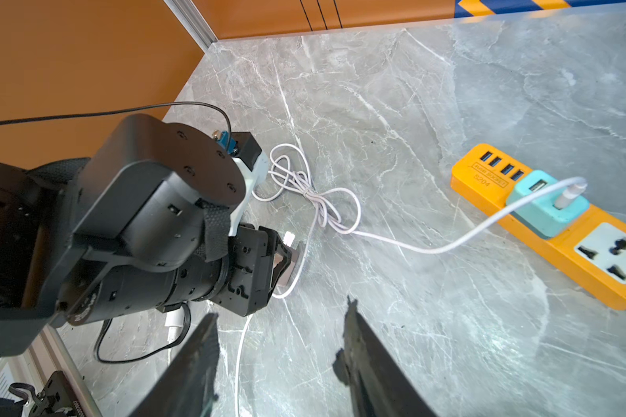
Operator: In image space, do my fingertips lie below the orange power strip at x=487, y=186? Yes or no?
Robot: Yes.
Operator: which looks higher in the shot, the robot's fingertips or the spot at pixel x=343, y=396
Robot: The robot's fingertips.
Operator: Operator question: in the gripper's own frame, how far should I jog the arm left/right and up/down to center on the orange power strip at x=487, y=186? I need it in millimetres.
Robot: 204 mm right, 42 mm down.
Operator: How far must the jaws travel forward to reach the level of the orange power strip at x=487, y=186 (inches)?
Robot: 6.9 in.
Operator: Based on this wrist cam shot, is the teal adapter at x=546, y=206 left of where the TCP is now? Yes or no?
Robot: No.
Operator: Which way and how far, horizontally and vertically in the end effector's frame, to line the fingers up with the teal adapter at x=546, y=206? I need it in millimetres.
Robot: 203 mm right, 24 mm down.
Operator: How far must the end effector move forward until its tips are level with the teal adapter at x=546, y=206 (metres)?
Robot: 0.113 m.
